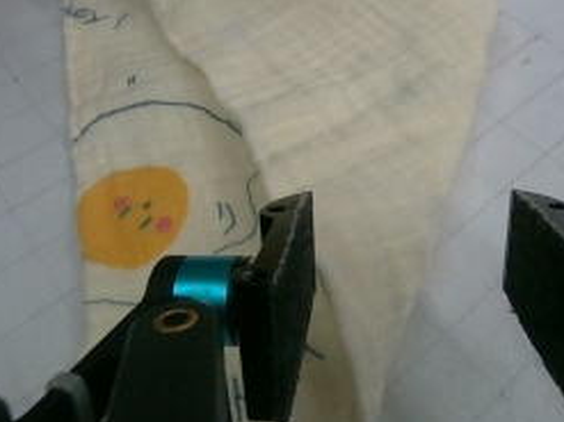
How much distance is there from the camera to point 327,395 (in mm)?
122

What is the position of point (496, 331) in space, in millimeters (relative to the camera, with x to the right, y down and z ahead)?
(57, 32, 124)

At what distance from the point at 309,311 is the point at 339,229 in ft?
0.159

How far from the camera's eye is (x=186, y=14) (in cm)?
21.4

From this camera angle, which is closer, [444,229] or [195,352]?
[195,352]

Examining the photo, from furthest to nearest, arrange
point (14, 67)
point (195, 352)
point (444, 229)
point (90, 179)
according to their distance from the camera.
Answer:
point (14, 67)
point (90, 179)
point (444, 229)
point (195, 352)

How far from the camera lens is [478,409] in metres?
0.115

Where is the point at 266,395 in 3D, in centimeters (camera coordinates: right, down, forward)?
(-0.2, 2.8, 7.7)

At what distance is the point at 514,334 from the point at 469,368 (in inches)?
0.63

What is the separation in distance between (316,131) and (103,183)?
0.071m

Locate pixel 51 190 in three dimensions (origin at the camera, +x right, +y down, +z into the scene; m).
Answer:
(-0.073, -0.007, 0.173)

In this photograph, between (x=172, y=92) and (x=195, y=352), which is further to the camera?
(x=172, y=92)

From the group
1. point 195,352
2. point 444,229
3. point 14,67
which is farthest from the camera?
point 14,67

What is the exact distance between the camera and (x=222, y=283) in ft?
0.264

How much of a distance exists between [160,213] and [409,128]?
85mm

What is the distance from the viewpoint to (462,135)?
0.527 feet

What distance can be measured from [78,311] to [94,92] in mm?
86

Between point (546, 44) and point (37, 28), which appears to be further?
point (37, 28)

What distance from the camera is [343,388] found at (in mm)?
122

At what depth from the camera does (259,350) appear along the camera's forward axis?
3.00 inches

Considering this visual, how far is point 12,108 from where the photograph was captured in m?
0.198

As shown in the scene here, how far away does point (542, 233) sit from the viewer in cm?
7.9

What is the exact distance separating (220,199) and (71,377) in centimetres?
9.5
